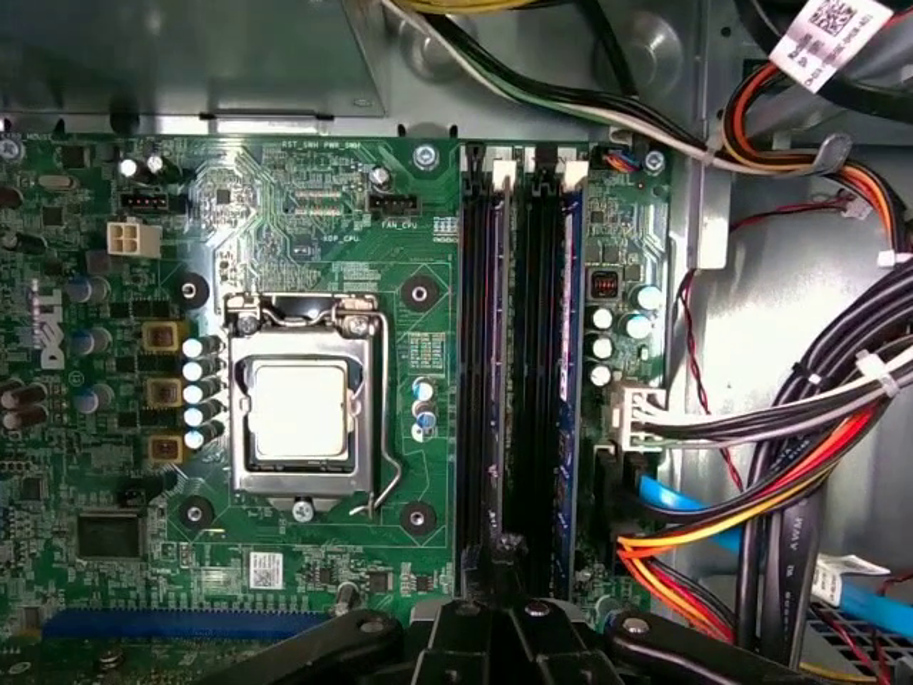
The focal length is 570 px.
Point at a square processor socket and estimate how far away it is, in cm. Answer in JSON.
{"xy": [305, 428], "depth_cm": 18.4}
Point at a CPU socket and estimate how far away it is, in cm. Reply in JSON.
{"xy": [305, 378], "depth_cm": 18.2}
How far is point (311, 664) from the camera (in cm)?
9.0
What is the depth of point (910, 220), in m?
0.150
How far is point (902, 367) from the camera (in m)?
0.129
